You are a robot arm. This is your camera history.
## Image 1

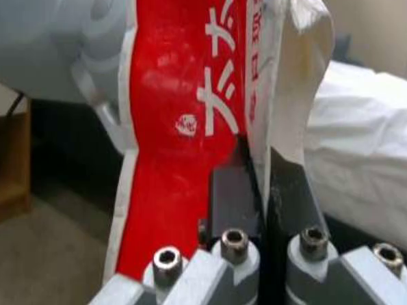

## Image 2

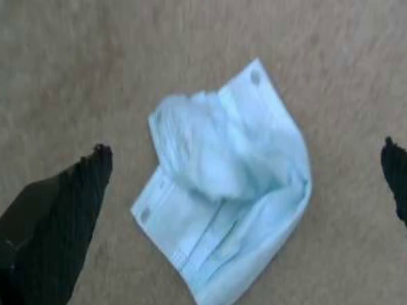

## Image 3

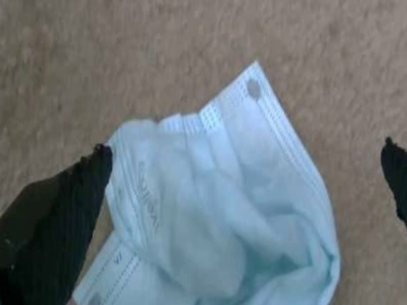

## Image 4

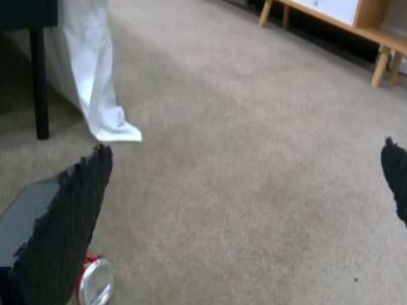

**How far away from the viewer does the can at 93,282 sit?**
Approx. 0.442 m.

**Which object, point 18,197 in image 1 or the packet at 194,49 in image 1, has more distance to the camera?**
Point 18,197 in image 1.

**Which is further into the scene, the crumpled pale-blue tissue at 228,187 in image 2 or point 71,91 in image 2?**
Point 71,91 in image 2.

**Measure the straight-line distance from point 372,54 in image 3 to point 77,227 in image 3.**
Approx. 0.148 m.

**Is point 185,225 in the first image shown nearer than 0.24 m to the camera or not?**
Yes.

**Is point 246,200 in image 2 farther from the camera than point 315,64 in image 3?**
Yes.

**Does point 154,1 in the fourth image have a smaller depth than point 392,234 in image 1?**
No.

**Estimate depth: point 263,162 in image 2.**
Approx. 0.196 m.

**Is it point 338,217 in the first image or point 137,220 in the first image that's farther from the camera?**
Point 338,217 in the first image.

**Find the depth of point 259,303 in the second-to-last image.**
Approx. 0.125 m.

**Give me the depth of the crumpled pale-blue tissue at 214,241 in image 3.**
Approx. 0.127 m.

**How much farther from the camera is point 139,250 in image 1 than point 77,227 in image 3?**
0.057 m.

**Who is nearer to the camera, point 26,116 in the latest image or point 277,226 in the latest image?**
Point 277,226 in the latest image.

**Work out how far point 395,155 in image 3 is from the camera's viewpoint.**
Approx. 0.114 m.

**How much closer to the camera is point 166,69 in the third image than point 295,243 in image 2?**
0.045 m.

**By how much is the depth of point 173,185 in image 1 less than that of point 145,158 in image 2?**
0.058 m.

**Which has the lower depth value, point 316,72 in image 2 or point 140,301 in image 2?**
Point 140,301 in image 2.

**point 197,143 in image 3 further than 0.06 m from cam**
Yes.

